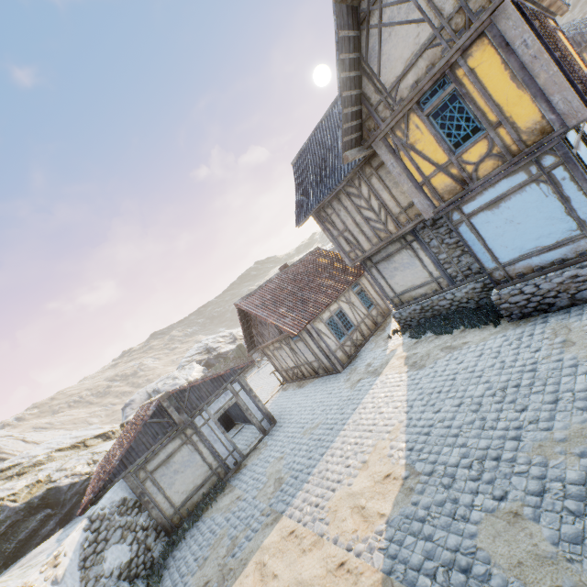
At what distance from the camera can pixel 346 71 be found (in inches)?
316

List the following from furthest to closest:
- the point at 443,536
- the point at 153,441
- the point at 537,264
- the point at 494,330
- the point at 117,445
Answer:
the point at 117,445 > the point at 153,441 > the point at 494,330 > the point at 537,264 > the point at 443,536

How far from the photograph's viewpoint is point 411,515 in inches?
223

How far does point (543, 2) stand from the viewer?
7852mm

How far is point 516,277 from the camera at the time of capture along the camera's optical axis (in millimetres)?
8523

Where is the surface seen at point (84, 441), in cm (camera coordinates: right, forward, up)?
(-1684, 2369, -1195)

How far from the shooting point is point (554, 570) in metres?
3.74

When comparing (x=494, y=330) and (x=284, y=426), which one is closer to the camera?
(x=494, y=330)

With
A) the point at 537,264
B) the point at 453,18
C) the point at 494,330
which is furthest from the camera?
the point at 494,330

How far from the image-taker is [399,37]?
24.7 ft

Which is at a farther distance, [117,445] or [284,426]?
[117,445]

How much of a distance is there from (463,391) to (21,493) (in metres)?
24.9

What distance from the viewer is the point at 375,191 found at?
36.0 ft

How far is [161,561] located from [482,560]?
33.3ft

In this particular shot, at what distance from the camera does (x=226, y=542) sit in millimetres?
8719

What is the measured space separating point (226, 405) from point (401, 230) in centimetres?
1064

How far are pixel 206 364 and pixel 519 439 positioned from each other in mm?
35478

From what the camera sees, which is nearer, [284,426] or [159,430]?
[159,430]

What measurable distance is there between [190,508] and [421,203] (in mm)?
14068

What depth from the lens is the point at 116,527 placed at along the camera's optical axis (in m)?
9.71

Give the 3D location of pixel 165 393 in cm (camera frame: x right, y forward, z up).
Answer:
(-532, 1220, -413)

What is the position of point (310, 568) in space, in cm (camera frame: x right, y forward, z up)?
(35, 609, -570)

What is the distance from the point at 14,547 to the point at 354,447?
67.9 feet
